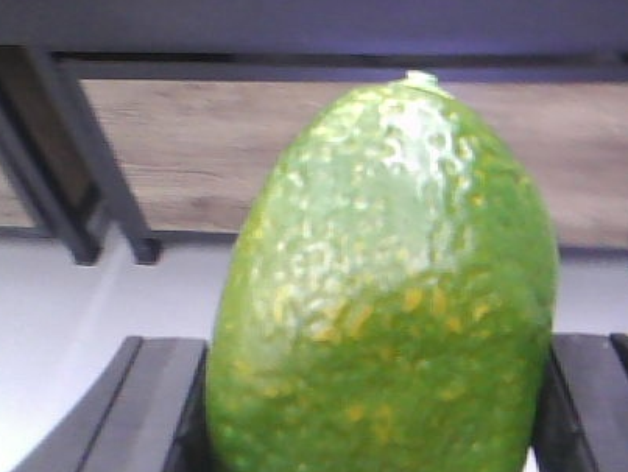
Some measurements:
Input: what is distance of the spot at (226, 211) to the camera
Measure in centimetres. Leave out the unit.
Output: 148
Input: How far is the spot at (374, 257) from the spot at (267, 123) (centimetres)? Leave out the unit.
Output: 119
Input: Depth ordering question: the spot at (175, 77) in front of the spot at (259, 236) relative to the camera? Write 1 for yes and 0 for no.
Output: 0
Input: Answer this for the image: the spot at (374, 257) closer to the camera than the spot at (94, 114)? Write 1 for yes and 0 for no.
Output: 1
Input: Is the spot at (289, 42) farther from the camera than the spot at (267, 123), or is it the other way around?
Output: spot at (267, 123)
Input: Determine the distance from the spot at (175, 77) to the spot at (226, 211). Measure in centimetres. Leave out the unit.
Output: 33
